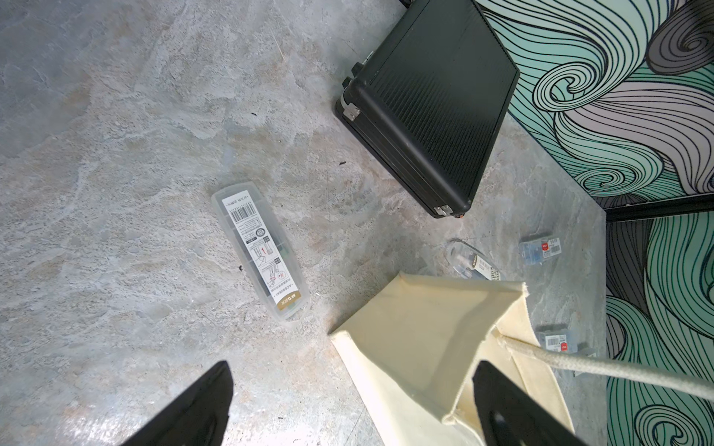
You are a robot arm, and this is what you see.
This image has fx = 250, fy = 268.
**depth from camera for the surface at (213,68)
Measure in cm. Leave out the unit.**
25.8

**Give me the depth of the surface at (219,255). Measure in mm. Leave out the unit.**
241

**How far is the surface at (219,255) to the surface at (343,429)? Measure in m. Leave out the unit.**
0.222

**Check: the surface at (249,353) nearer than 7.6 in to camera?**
no

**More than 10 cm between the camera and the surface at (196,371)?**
yes

